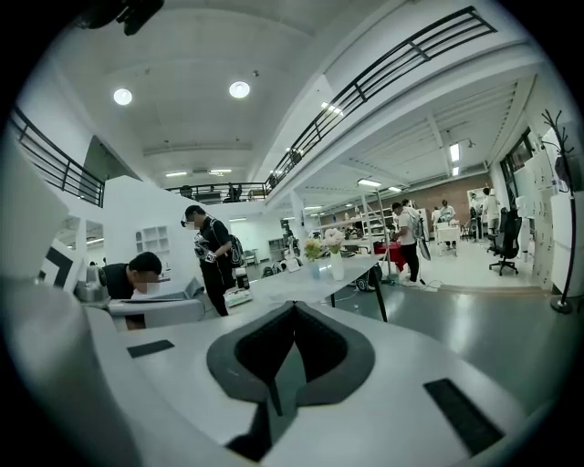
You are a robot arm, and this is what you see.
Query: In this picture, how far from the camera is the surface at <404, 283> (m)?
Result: 2.194 m
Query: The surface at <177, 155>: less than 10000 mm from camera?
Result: Yes
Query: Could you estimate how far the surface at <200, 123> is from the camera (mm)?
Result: 3935 mm
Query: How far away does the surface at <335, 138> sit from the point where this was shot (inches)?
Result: 84.5 in
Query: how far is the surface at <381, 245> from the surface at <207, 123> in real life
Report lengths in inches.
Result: 288.5 in
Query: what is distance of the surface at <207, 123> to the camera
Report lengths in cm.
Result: 407.4 cm
